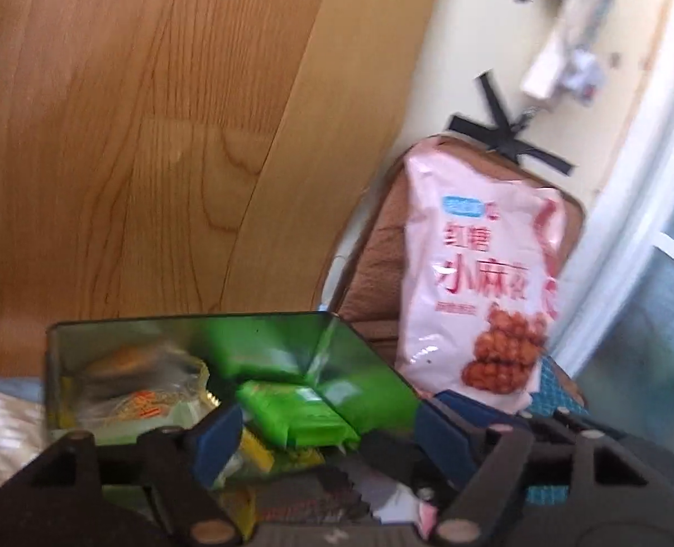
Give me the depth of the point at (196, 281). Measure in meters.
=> 0.332 m.
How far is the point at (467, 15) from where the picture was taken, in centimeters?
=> 30.2 cm.
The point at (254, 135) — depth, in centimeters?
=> 26.8 cm.
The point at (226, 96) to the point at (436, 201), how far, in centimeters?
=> 18.0 cm.
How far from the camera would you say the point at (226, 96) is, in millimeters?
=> 244 mm.
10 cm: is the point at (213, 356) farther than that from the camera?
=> Yes.
